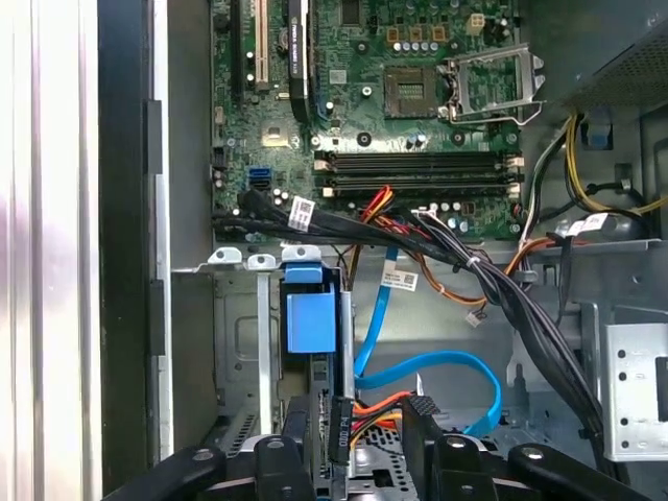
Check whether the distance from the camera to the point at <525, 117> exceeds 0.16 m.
Yes.
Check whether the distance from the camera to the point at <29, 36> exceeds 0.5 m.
No.
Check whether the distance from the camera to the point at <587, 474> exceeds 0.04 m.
Yes.
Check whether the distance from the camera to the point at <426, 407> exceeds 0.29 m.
No.
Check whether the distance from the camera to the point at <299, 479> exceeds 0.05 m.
Yes.
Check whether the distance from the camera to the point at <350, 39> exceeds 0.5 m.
No.
